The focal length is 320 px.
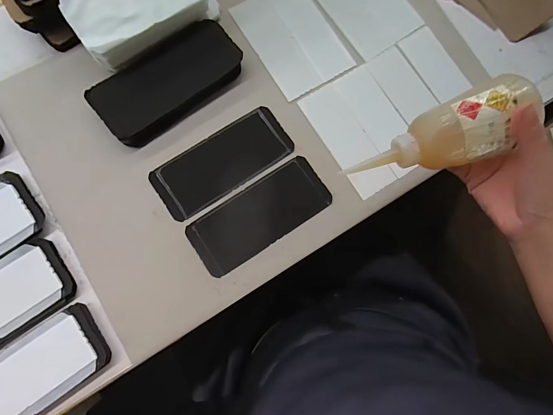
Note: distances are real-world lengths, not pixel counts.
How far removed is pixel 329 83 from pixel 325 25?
0.08 m

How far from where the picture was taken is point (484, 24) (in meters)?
0.43

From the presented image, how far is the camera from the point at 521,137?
25.8cm

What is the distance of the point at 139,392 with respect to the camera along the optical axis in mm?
951

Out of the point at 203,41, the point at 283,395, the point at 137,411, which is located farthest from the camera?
the point at 137,411

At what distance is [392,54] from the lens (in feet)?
1.35

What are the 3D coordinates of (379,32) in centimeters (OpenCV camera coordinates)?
(13.4, -22.6, 41.5)

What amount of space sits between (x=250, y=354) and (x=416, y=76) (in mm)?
443

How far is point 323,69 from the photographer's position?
0.41 metres

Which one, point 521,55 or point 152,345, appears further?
point 521,55

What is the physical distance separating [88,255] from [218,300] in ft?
0.50

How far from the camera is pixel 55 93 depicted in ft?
1.30

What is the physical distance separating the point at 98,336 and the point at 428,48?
515 millimetres

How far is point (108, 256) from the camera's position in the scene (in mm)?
367

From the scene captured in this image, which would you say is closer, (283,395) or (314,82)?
(283,395)

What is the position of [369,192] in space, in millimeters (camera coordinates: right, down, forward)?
(112, -18, 386)

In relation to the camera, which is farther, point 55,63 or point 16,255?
point 55,63

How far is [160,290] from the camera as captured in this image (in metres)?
0.36

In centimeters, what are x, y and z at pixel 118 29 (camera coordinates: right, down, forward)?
(-16.8, -19.0, 35.3)

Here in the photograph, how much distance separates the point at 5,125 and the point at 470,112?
485 mm

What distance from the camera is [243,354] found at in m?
0.48

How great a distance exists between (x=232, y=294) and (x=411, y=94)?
322 millimetres

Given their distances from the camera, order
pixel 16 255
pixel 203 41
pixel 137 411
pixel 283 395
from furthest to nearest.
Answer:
1. pixel 137 411
2. pixel 203 41
3. pixel 16 255
4. pixel 283 395
